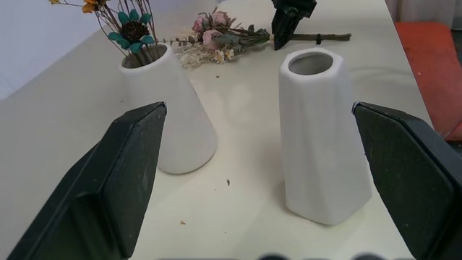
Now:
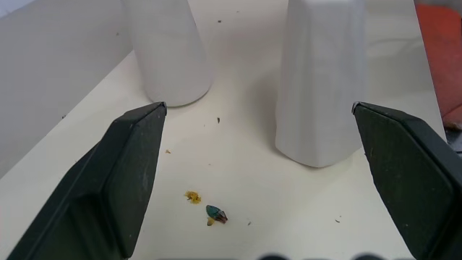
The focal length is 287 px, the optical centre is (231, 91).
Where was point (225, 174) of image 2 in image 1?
[241, 240]
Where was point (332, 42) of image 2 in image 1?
[324, 111]
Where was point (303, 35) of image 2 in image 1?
[296, 108]
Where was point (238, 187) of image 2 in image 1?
[255, 254]
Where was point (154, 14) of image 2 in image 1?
[156, 93]
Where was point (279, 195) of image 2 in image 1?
[297, 258]
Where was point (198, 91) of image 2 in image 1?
[205, 155]
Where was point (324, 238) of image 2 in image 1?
out of view
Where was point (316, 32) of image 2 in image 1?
[307, 104]
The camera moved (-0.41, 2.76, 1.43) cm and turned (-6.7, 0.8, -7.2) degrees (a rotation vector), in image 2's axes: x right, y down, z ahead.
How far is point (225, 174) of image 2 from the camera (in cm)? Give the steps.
Match in image 1: (241, 240)
Lens distortion: small
With the camera's turn undone = (241, 240) rotated by (6.7, -0.8, 7.2) degrees = (221, 200)
Shift in y = 200 - 174 = 26 px
Pixels from centre = 200 - 91 = 109 px
Depth = (focal length * move down - pixels from centre * move ahead) / shift = (287 * 2.76 - 109 * 1.43) / 26 = (792.12 - 155.87) / 26 = 636.25 / 26 = 24.5 cm
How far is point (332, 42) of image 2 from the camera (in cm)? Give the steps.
Match in image 1: (324, 111)
Lens distortion: small
With the camera's turn undone = (324, 111) rotated by (6.7, -0.8, 7.2) degrees = (318, 89)
Shift in y = 89 - 42 = 47 px
Pixels from centre = 89 - 91 = -2 px
Depth = (focal length * move down - pixels from centre * move ahead) / shift = (287 * 2.76 - (-2) * 1.43) / 47 = (792.12 - (-2.86)) / 47 = 794.98 / 47 = 16.9 cm
